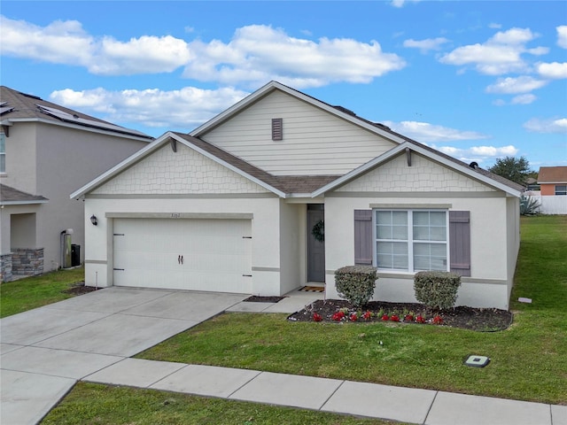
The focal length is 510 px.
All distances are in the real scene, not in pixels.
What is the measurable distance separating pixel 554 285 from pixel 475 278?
12.6ft

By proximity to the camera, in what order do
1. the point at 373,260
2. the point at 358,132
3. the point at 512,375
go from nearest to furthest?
the point at 512,375, the point at 373,260, the point at 358,132

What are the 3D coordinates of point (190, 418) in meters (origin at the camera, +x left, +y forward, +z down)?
(1.10, 5.98, 2.43)

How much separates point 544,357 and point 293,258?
7208mm

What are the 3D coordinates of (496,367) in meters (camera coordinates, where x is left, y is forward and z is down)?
(-3.02, 7.18, 2.20)

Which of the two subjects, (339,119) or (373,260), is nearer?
(373,260)

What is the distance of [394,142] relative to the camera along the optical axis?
1334cm

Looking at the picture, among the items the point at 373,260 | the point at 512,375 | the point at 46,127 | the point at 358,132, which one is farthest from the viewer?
the point at 46,127

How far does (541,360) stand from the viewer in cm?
741

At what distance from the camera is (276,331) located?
9516 millimetres

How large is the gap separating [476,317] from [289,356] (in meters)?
4.29

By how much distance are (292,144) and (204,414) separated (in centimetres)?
956

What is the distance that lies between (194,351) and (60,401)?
7.77 ft

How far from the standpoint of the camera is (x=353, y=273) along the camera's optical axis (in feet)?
36.0

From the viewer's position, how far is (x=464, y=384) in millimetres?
6613

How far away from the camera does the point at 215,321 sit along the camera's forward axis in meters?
10.6

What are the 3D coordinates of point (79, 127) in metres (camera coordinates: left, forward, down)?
(7.73, 19.19, -3.24)

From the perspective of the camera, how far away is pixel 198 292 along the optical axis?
1376cm

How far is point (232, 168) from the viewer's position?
1308 centimetres

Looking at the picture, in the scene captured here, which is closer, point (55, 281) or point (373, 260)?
point (373, 260)

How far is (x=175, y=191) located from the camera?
14.0 metres

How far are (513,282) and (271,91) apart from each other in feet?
28.0
